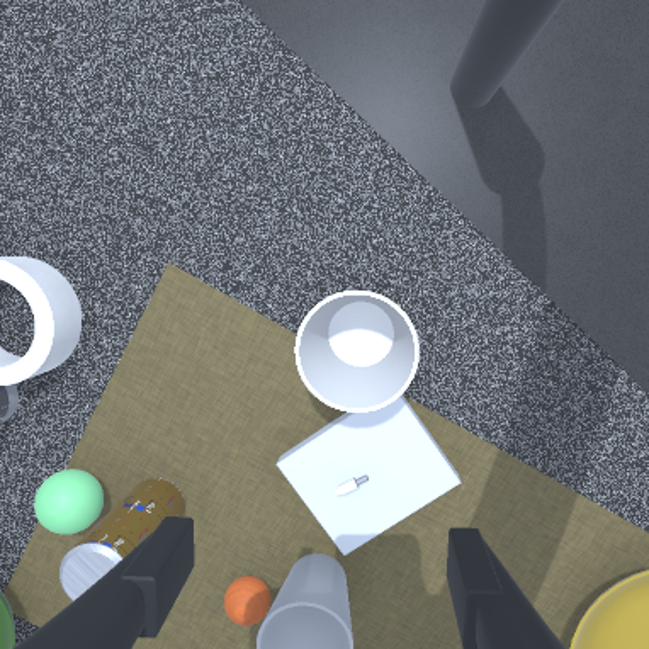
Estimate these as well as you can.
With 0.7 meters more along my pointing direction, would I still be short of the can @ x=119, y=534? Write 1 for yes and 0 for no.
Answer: 0
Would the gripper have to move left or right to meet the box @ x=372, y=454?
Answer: right
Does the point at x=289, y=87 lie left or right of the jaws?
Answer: left
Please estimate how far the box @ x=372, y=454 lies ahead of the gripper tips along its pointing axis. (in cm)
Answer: 36.5 centimeters
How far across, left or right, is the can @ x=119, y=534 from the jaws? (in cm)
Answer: 17.6 centimeters left
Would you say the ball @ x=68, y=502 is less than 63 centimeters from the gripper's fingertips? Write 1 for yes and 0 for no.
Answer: 1
